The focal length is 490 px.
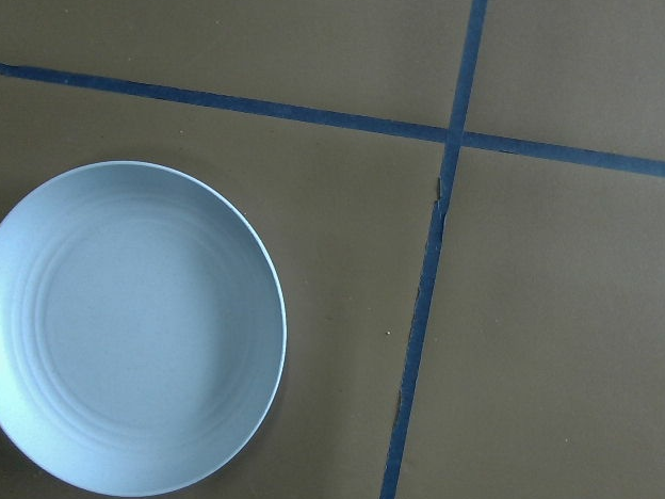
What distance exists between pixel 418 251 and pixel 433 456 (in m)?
0.14

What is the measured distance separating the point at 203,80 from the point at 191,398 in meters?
0.23

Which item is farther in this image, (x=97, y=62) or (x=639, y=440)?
(x=97, y=62)

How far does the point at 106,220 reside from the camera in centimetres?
34.8

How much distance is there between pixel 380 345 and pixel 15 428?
0.26 meters

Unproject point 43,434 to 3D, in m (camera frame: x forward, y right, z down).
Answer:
(0.341, -0.201, 0.128)

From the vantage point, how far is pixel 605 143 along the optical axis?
326 millimetres

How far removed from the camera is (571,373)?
1.084ft

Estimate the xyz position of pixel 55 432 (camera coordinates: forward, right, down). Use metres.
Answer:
(0.343, -0.193, 0.128)

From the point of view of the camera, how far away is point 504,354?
335mm

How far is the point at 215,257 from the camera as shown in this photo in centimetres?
34.4

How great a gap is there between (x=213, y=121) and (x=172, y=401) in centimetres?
20.2

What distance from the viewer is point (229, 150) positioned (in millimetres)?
352

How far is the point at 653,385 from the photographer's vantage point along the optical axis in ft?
1.07

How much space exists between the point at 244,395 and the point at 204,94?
0.21 metres

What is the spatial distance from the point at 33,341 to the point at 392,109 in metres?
0.30

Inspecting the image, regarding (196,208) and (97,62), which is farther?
(97,62)

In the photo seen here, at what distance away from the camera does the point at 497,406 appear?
13.21 inches

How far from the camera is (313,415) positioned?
13.75 inches

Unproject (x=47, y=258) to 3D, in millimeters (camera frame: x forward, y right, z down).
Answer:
(348, -202, 6)
